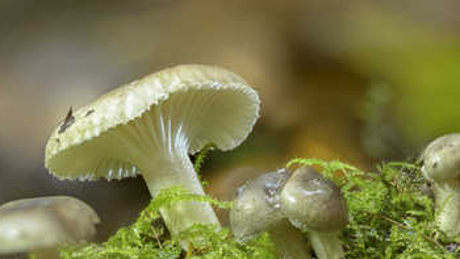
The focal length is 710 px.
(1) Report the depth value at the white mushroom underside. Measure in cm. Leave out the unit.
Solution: 14.8
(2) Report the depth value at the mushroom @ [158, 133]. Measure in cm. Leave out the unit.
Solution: 14.9
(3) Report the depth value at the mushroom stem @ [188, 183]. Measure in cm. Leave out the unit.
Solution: 15.5
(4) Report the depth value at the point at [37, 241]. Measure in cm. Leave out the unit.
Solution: 9.8
